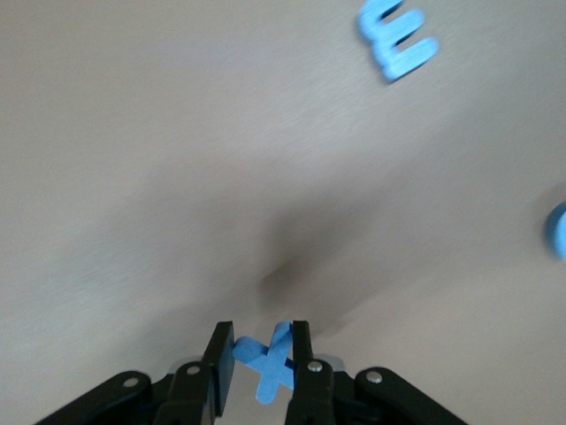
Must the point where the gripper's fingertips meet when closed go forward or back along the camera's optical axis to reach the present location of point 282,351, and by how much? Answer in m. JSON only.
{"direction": "back", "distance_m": 0.023}

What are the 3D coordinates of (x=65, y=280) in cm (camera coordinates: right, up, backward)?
(-11.7, -3.5, -18.1)

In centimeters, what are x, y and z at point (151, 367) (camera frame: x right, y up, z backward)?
(-7.4, -8.5, -18.8)

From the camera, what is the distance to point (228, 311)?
18.1cm

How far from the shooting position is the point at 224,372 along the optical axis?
5.28 inches

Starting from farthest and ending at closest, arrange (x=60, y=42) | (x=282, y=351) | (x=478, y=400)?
(x=478, y=400), (x=60, y=42), (x=282, y=351)

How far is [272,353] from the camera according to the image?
14.1cm

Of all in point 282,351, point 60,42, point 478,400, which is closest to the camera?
point 282,351

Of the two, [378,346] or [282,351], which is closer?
[282,351]

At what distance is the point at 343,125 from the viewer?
0.17 metres

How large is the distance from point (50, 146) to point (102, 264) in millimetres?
65

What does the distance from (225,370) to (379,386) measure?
0.06 metres

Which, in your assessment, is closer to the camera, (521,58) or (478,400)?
(521,58)

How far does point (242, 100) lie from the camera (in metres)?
0.17

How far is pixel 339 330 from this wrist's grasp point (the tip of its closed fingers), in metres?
0.04

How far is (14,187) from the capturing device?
17.4 centimetres

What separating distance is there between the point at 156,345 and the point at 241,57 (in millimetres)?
156

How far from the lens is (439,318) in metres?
0.18

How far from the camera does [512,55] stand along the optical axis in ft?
0.52

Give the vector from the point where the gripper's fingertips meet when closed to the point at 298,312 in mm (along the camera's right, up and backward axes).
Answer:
(18, 7, -17)

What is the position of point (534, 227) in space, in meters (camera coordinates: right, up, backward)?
(0.126, -0.007, -0.171)

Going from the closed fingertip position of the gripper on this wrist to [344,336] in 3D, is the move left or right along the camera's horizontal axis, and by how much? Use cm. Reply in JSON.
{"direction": "right", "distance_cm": 4.3}

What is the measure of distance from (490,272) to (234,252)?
5.20 inches

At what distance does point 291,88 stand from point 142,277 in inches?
4.84

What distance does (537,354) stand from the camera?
181 mm

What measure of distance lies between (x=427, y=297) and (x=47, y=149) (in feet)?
0.68

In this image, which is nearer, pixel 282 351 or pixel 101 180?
pixel 282 351
